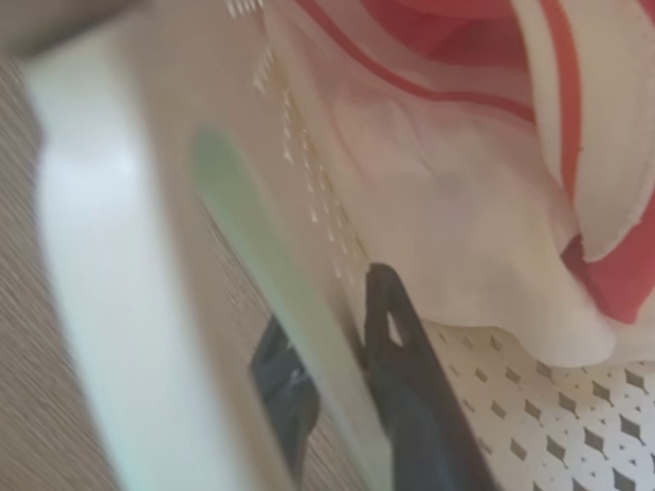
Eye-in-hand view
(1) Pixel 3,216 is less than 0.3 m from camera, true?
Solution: Yes.
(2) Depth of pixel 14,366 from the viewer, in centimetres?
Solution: 25.2
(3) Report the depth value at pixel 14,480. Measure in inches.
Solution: 11.2
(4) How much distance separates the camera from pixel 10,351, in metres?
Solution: 0.248
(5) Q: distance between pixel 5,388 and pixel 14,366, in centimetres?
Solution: 1.5
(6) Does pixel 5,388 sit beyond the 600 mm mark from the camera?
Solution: No.
